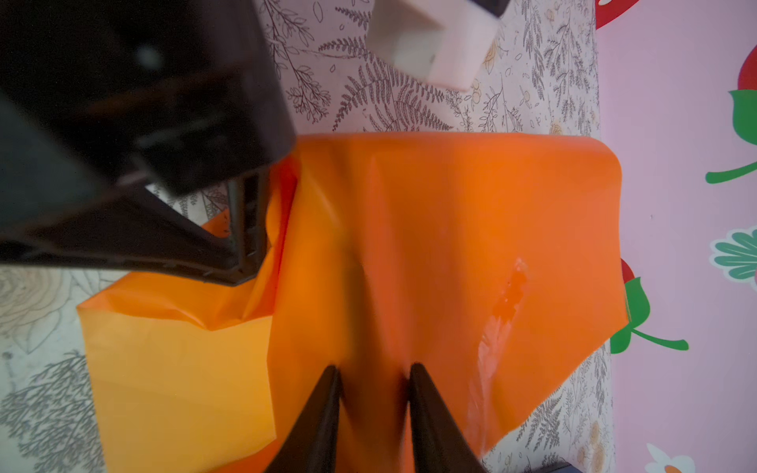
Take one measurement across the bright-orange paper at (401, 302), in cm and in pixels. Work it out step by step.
Physical size: about 29.5 cm
Edge pixels: (80, 308), (624, 298)
Apparent size = sqrt((624 - 80)^2 + (308 - 298)^2) = 544 px
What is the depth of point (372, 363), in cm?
8.4
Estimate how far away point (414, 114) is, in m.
0.193
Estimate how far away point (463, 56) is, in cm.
7.8
